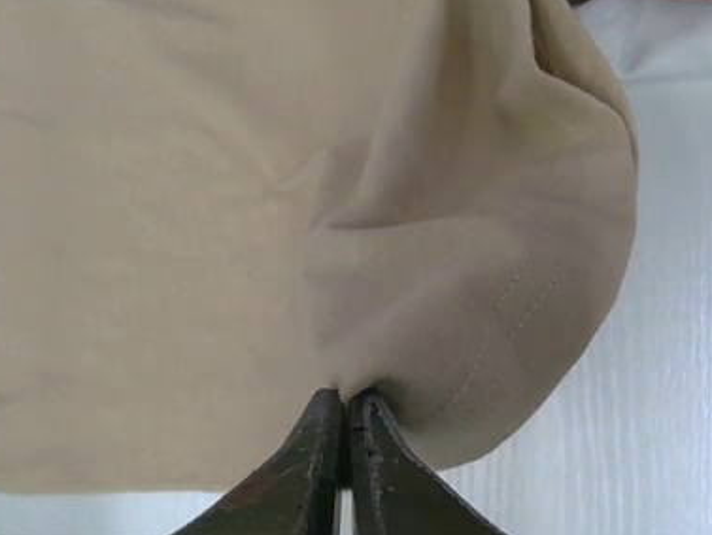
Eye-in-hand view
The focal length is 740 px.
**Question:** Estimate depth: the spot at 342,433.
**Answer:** 11.7 cm from the camera.

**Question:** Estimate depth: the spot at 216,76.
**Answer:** 29.9 cm from the camera.

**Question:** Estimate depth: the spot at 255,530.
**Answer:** 7.7 cm from the camera.

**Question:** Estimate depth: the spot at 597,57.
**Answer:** 20.2 cm from the camera.

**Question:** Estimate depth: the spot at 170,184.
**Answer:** 31.0 cm from the camera.

